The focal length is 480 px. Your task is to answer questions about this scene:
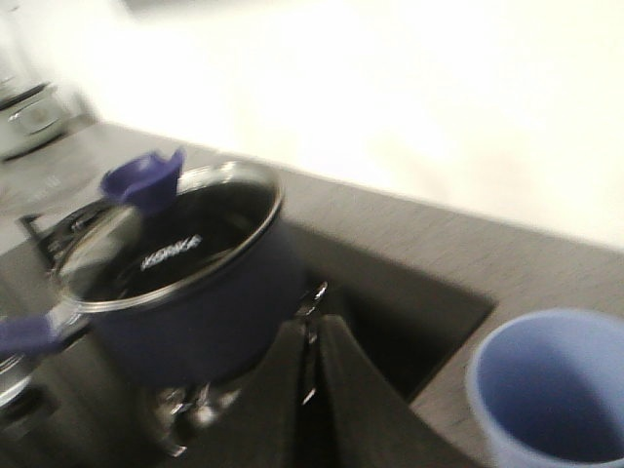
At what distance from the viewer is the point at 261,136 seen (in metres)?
0.744

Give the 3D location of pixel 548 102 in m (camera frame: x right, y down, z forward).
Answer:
(0.183, -0.095, 0.379)

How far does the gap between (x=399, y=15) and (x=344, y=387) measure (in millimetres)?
427

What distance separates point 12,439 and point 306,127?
1.536 ft

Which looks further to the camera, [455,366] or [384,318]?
[384,318]

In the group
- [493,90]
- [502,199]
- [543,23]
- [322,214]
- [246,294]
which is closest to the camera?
[246,294]

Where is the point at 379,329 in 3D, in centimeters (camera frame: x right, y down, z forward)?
(5.5, 9.0, 40.7)

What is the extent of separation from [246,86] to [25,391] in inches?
18.36

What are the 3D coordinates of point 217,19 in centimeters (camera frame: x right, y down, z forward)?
(-13.3, -27.8, 65.3)

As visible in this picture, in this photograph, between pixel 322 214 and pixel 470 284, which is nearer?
pixel 470 284

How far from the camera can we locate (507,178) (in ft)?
1.474

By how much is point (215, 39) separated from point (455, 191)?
1.348 ft

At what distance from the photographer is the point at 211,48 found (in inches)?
27.98

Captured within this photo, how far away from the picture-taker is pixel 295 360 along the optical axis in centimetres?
8.5

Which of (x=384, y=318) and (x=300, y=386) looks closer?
(x=300, y=386)

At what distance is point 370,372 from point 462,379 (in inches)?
11.90

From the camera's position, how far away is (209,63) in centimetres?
73.9

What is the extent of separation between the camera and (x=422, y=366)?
14.27 inches

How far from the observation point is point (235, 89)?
2.370 feet

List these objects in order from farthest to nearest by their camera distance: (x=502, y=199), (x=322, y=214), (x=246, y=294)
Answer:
1. (x=322, y=214)
2. (x=502, y=199)
3. (x=246, y=294)

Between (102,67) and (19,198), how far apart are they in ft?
1.143

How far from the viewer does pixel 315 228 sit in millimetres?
578

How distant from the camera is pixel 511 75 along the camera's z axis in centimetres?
39.0
